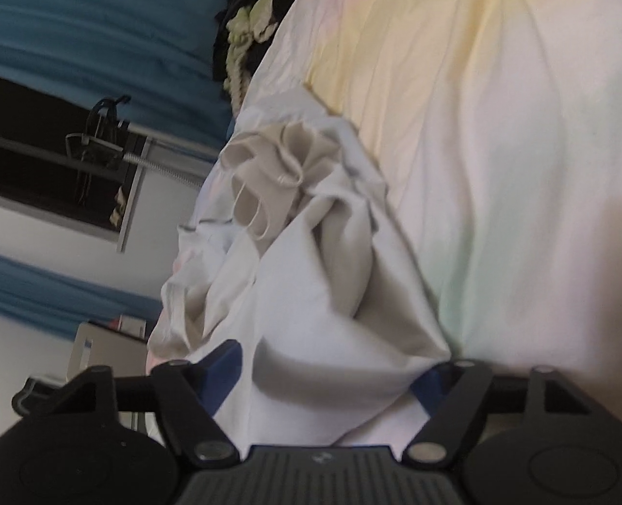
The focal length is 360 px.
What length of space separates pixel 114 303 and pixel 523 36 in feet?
6.89

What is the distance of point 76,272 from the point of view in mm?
1746

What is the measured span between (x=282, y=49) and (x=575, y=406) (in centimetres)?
57.7

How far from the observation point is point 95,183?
1.67 meters

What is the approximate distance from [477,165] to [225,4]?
1583 mm

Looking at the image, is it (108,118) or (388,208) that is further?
(108,118)

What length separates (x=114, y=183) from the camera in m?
1.69

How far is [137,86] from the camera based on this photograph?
4.257ft

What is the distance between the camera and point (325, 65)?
13.15 inches

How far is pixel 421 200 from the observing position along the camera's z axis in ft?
0.52

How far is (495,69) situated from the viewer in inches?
5.44

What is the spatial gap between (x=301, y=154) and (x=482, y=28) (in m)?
0.13

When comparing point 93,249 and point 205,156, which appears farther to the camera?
point 93,249

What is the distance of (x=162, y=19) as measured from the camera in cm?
120.9

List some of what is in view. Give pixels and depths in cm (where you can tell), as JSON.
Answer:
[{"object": "dark window", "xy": [14, 151]}, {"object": "bed cover", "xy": [523, 140], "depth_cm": 12.1}]

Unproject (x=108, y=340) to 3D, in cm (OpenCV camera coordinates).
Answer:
(-82.5, 35.3, 127.8)

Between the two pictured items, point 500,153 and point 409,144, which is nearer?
point 500,153

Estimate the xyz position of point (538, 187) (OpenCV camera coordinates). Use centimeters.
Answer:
(8.3, -2.4, 11.2)
